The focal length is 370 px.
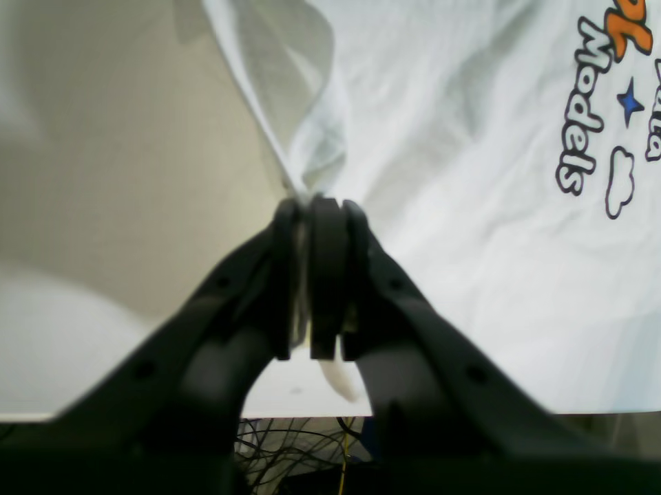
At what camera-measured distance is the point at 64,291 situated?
122mm

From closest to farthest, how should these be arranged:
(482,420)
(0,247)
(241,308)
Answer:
(482,420)
(241,308)
(0,247)

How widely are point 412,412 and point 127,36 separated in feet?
0.48

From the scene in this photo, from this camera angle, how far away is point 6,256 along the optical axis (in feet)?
0.38

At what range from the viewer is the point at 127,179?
13.0 centimetres

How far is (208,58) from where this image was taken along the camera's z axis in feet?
0.45

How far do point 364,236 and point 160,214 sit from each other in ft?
0.27

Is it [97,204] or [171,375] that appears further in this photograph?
[97,204]

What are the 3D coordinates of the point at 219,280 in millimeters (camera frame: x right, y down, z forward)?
(-25, 7, 84)

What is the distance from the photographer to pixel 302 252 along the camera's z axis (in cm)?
9.9

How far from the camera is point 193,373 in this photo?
62mm

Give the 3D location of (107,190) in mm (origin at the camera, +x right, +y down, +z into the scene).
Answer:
(-78, -20, 127)

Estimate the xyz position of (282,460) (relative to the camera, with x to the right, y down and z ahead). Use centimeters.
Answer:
(-13.1, 58.0, 99.9)

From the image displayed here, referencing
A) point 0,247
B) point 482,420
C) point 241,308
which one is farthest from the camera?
point 0,247

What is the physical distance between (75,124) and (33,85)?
16mm

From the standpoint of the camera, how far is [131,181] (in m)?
0.13

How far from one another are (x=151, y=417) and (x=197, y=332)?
0.059 feet

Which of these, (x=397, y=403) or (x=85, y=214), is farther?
(x=85, y=214)

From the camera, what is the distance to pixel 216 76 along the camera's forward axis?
0.14 meters

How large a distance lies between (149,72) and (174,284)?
7.8 centimetres

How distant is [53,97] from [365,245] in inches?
4.48

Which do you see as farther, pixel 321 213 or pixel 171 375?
pixel 321 213

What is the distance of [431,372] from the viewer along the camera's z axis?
0.07 m
